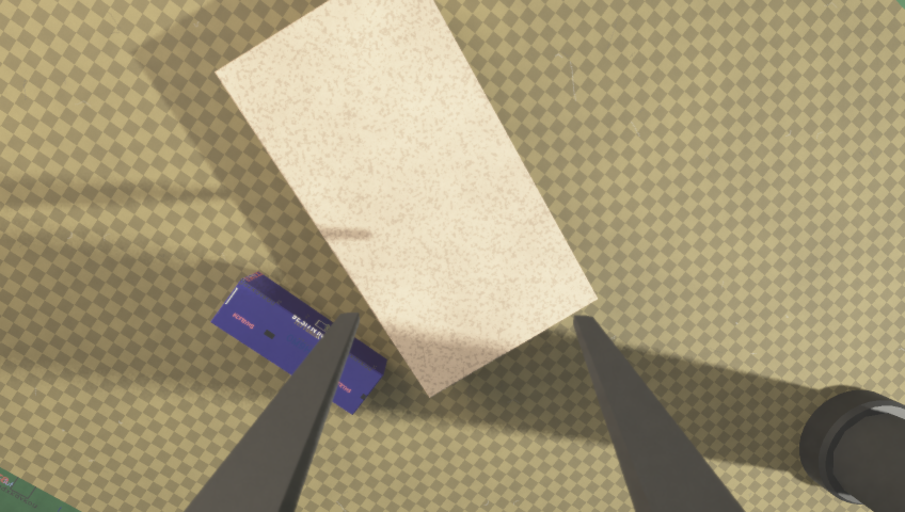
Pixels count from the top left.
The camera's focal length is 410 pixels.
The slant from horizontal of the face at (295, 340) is 0 deg.
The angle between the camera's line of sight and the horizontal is 81 deg.
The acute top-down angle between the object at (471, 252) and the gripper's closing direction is 59 deg.
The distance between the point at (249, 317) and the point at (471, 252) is 15 centimeters.
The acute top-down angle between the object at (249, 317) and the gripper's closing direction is 37 deg.
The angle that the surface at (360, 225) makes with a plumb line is 90 deg.
